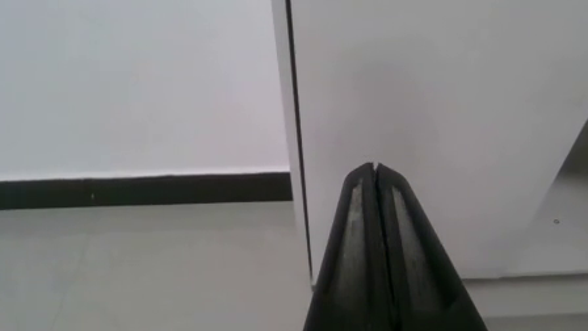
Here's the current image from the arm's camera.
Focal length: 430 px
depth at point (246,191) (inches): 24
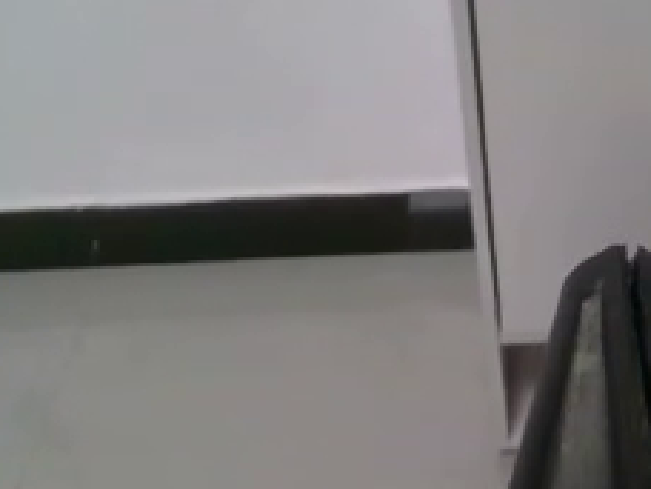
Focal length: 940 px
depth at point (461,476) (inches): 24
